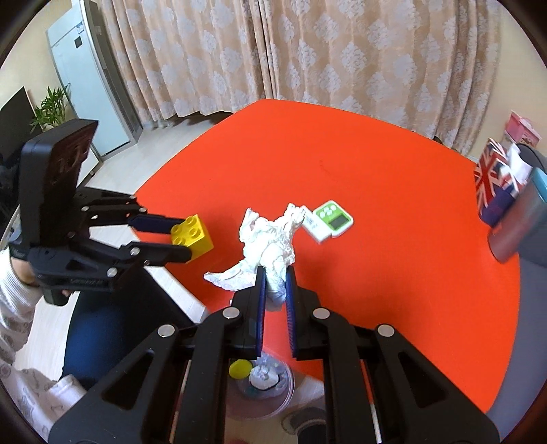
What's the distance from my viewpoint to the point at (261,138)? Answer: 42.3 centimetres or so.
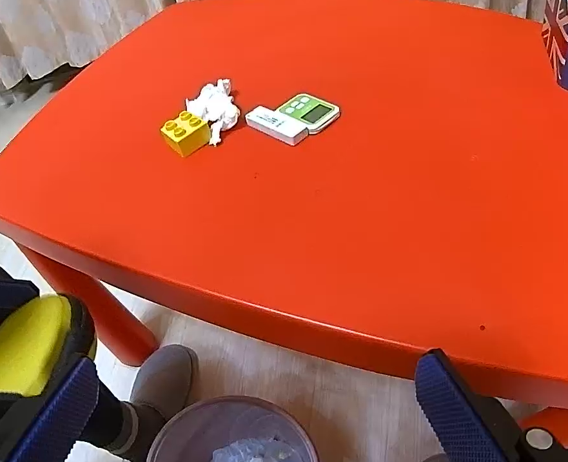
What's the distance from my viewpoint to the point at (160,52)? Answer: 48.4 centimetres or so.
